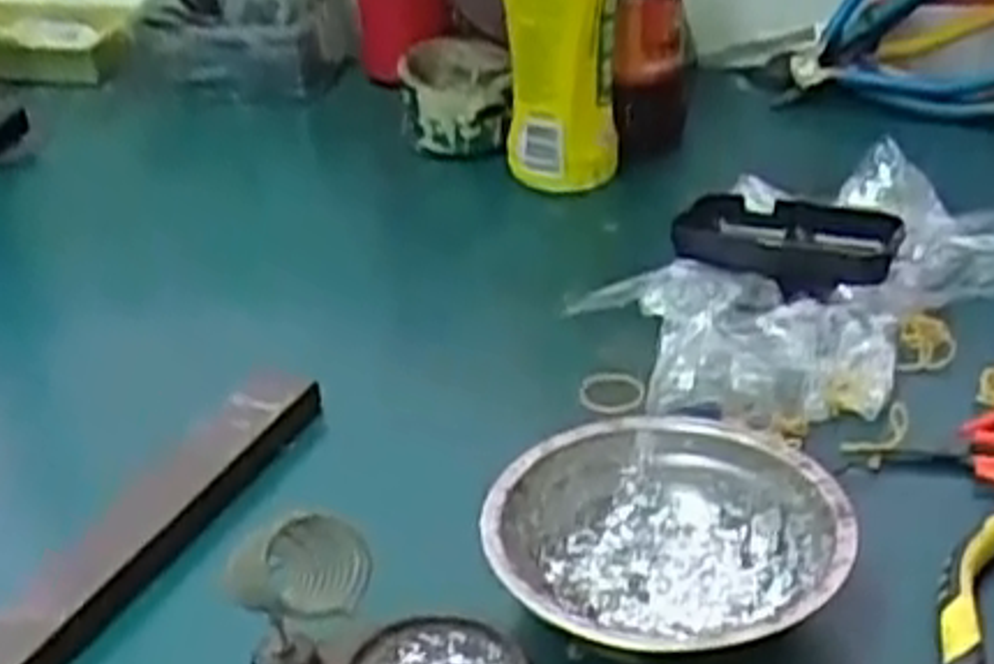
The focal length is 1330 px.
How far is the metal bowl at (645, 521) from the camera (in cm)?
49.0
